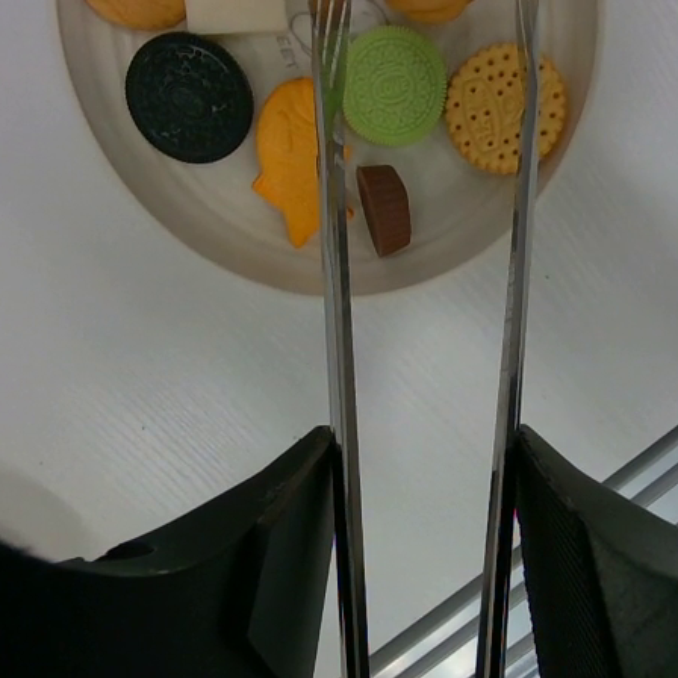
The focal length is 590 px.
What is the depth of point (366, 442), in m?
0.288
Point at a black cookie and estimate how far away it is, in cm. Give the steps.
Position in the image: (186, 90)
Edge pixels: (137, 123), (241, 71)
Span in the image = √((241 - 137)² + (123 - 71)²) = 116 px
True span ≈ 4.4 cm
Depth = focal length × true span / span in the image = 590 × 4.4 / 116 = 22.4 cm
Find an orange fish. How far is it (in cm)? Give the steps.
Position in the image: (286, 144)
Edge pixels: (286, 82), (286, 227)
Span in the image = 227 - 82 = 145 px
True span ≈ 5.6 cm
Depth = focal length × true span / span in the image = 590 × 5.6 / 145 = 22.8 cm
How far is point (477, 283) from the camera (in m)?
0.269
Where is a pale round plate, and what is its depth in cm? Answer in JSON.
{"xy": [209, 208], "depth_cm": 24.3}
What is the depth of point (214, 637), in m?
0.065
